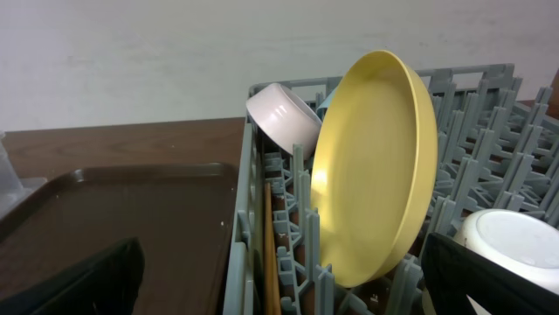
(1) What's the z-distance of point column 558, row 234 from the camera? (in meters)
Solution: Approximately 0.181 m
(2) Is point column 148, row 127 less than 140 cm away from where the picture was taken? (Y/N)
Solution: Y
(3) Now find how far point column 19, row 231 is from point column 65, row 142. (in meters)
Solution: Approximately 0.267 m
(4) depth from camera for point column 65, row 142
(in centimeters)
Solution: Approximately 56.5 cm
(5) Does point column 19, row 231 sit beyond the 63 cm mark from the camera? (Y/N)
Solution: N
